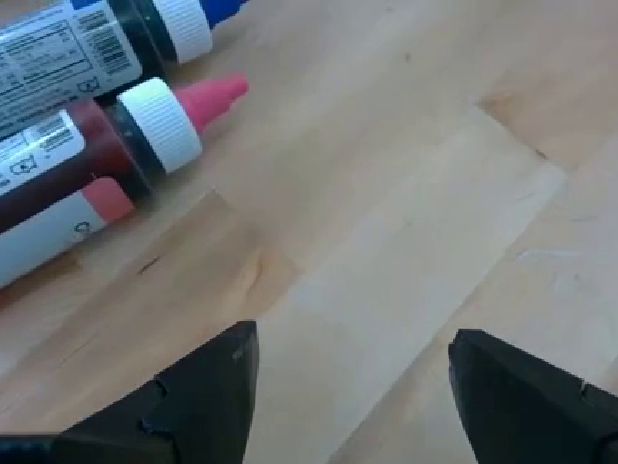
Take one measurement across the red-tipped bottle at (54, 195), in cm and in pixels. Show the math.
True span ~ 3.3 cm
Edge pixels: (21, 132), (78, 241)
Apparent span = sqrt((78 - 21)**2 + (241 - 132)**2) = 123 px
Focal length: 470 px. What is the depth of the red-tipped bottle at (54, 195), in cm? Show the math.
Depth = focal length * true span / apparent span = 470 * 3.3 / 123 = 12.6 cm
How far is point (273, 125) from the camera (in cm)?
17.0
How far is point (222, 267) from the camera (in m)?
0.15
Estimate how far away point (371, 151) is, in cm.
16.7
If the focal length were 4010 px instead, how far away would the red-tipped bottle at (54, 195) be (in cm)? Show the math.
Depth = focal length * true span / apparent span = 4010 * 3.3 / 123 = 107.6 cm
